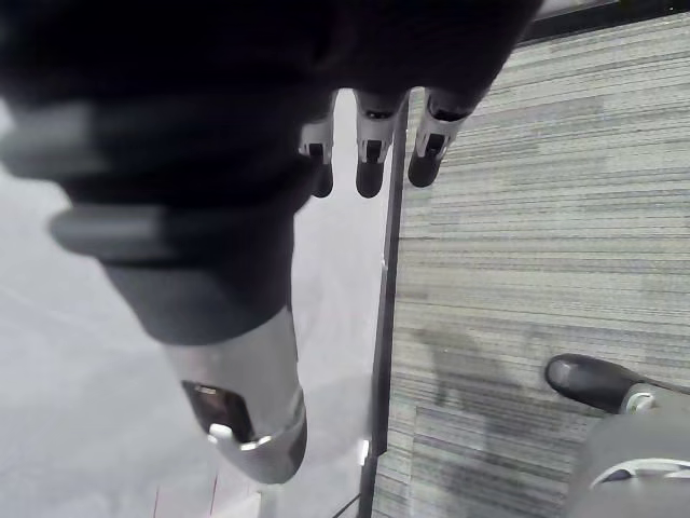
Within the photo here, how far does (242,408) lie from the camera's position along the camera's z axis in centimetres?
7.3

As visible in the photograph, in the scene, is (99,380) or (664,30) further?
(664,30)

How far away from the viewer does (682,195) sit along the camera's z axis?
52.1cm

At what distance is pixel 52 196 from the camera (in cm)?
21.4

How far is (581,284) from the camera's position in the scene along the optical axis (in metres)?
0.56

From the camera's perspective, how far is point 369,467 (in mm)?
611

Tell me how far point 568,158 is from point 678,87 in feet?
0.67

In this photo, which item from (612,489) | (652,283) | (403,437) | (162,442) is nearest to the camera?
(612,489)

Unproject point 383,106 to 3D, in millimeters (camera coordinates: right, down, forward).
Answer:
(17, -60, 119)

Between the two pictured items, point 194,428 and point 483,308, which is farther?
point 483,308

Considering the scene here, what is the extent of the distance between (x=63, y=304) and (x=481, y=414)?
0.63 m

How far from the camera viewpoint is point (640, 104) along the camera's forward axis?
57.7 centimetres

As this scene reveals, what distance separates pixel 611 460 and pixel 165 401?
13.66 inches

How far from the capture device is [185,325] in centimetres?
6.1

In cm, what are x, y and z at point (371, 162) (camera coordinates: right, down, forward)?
(1.7, -5.4, 16.2)

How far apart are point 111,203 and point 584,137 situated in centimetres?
79.6

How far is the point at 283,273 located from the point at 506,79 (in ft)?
2.65

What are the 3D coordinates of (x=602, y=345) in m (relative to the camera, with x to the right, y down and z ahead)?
(0.436, 0.124, 0.530)

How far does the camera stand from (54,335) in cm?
21.1

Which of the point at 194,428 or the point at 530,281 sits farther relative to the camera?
the point at 530,281

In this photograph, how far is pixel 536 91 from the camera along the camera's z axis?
0.67 metres

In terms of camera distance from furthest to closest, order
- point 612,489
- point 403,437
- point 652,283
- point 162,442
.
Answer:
point 403,437 > point 652,283 > point 162,442 > point 612,489

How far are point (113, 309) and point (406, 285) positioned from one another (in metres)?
0.58
